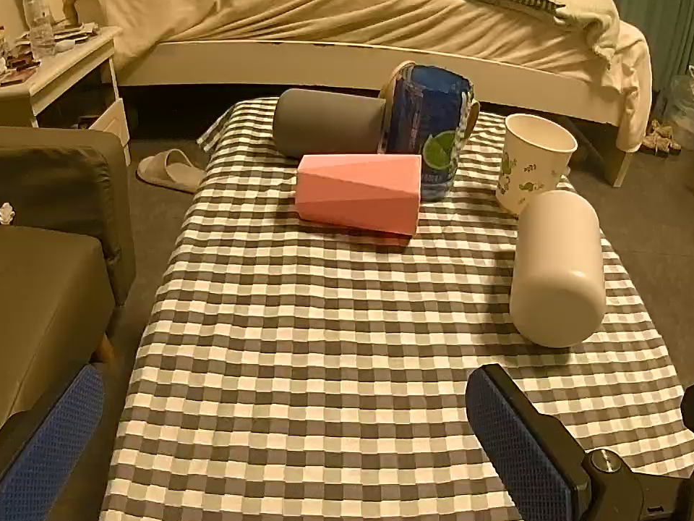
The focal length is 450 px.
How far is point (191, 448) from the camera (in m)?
0.223
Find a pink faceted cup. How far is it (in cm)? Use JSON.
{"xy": [358, 196], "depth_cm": 33.2}
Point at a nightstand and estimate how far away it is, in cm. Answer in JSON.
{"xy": [32, 84], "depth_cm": 80.0}
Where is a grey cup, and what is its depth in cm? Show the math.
Pixel: (328, 121)
Endpoints: (273, 121), (380, 131)
Size in the image = √((380 − 273)² + (131 − 121)²) = 107 px
Actual size ≈ 10.1 cm
Depth = focal length × actual size ÷ size in the image = 450 × 10.1 ÷ 107 = 42.5 cm
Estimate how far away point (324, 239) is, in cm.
35.2
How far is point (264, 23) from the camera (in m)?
1.197
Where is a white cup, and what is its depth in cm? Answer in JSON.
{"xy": [557, 266], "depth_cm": 24.2}
